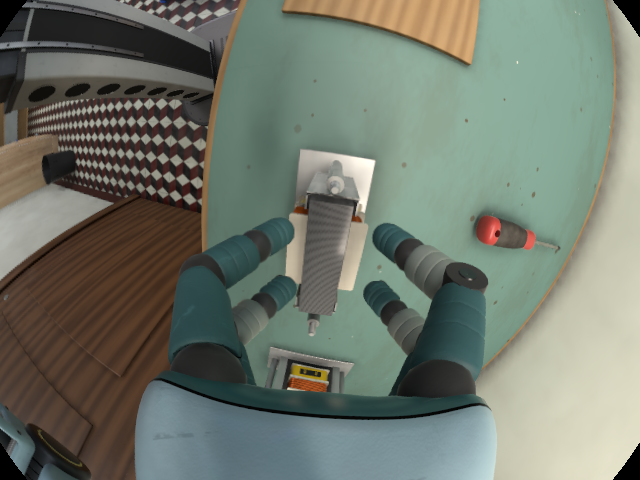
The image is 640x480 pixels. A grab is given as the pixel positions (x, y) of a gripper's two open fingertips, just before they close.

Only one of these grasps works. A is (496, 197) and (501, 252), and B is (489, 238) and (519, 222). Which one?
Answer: A

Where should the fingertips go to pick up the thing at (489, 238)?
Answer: [[497, 249], [511, 210]]

